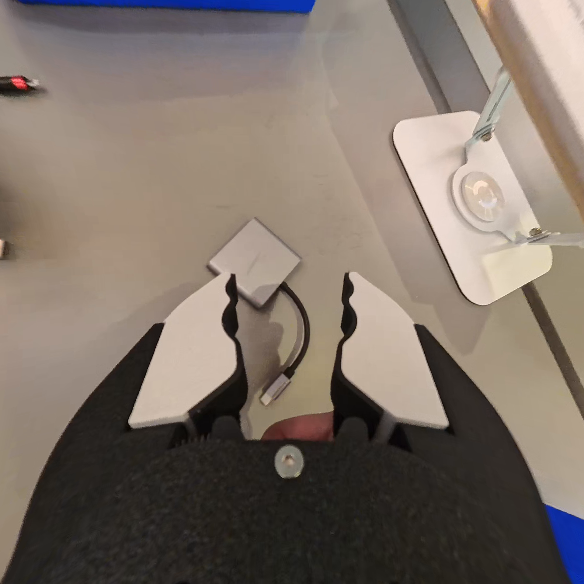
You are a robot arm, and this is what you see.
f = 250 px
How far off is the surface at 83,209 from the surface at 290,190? 160 mm
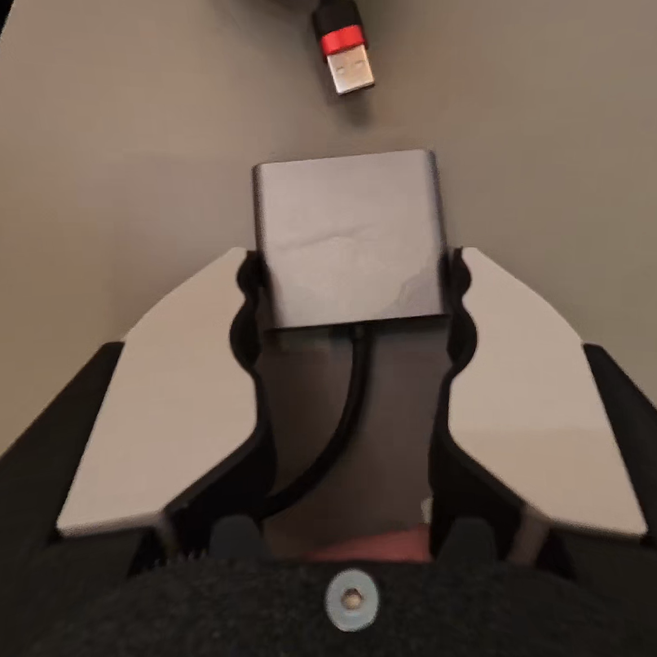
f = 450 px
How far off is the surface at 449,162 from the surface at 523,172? 25 mm
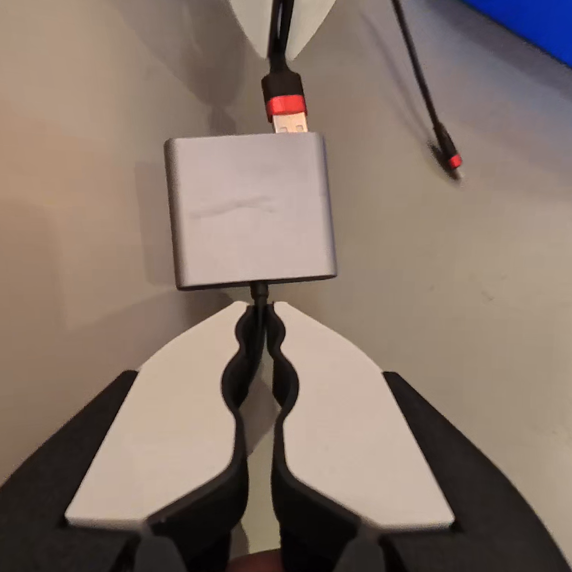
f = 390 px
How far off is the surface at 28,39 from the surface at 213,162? 118 mm
